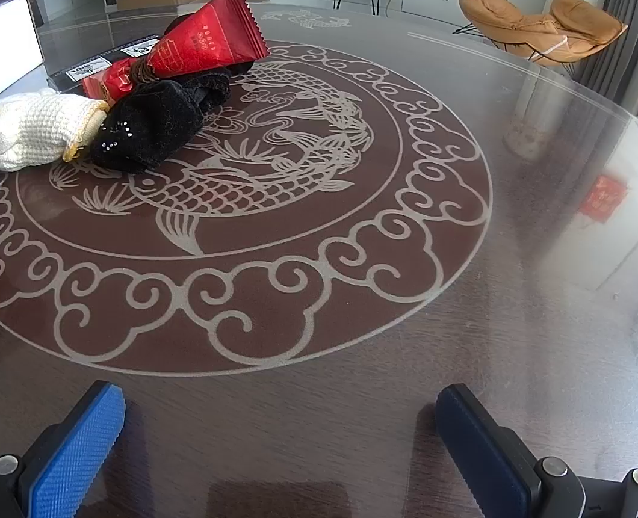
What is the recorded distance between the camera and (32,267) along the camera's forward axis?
0.443ft

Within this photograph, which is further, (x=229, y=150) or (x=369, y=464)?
(x=229, y=150)

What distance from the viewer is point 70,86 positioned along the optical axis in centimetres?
18.6

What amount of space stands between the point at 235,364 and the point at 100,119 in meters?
0.153

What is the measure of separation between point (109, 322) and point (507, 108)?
1.097 feet

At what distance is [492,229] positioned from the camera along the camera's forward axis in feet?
0.575

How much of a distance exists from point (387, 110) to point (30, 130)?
0.229 meters

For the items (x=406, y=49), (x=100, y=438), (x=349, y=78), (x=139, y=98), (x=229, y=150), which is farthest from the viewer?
(x=406, y=49)

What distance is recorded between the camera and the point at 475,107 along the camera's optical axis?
10.52 inches

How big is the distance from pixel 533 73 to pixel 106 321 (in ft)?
1.722

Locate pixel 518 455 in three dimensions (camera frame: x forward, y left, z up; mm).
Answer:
(70, -49, -45)

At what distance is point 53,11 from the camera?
2.704 meters

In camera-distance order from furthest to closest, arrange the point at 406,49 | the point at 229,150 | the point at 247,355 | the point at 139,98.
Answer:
the point at 406,49
the point at 229,150
the point at 139,98
the point at 247,355

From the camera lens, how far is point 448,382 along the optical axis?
4.82 inches

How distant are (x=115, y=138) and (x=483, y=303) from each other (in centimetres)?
18.5

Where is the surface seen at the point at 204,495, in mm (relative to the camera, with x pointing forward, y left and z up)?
(91, 33, -71)

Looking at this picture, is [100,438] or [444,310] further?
[444,310]

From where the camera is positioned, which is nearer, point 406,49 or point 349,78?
point 349,78

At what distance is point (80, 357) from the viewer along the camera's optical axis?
0.113 m

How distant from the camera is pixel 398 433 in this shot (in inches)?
4.32

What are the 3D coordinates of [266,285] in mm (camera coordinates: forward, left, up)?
(141, 20, -10)

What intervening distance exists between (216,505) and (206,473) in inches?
0.42

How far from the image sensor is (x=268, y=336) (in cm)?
12.8
